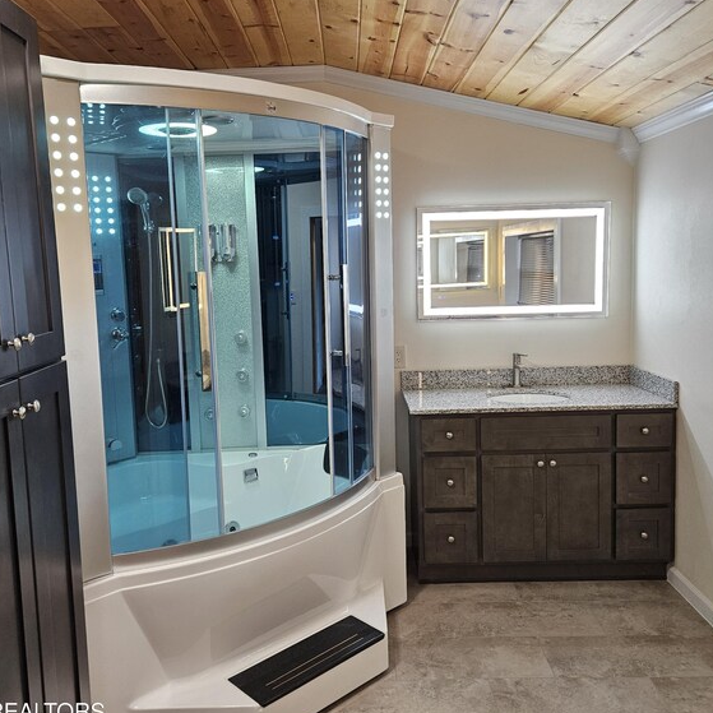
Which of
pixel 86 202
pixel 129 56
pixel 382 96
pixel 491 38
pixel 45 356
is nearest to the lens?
pixel 45 356

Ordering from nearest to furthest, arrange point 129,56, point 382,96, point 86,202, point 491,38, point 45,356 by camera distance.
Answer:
point 45,356 < point 86,202 < point 491,38 < point 129,56 < point 382,96

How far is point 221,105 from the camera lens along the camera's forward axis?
233 cm

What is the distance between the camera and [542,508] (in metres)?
3.39

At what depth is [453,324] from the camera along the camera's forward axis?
12.3 ft

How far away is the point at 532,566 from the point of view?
11.4 feet

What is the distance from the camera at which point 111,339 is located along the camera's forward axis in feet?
7.59

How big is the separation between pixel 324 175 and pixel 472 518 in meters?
1.80

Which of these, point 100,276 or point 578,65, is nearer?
point 100,276

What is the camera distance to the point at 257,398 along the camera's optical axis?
9.70ft

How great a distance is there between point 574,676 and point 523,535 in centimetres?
80

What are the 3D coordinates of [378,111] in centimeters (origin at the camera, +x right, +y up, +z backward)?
(11, 128, -356)

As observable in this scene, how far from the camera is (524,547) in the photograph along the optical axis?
3415mm

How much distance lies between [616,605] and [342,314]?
73.7 inches

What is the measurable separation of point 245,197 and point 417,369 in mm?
1474

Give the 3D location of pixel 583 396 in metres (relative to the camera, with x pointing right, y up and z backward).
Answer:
(1.17, -0.20, -3.54)

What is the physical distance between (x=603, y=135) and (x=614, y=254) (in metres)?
0.63

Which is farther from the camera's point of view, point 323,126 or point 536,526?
point 536,526

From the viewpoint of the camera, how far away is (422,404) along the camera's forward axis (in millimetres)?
3400

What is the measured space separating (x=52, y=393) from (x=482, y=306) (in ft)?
8.74

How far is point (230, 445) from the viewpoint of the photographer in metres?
2.78

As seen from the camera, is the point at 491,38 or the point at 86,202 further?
the point at 491,38

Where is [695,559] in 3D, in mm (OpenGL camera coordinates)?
(1567, -936, -3213)
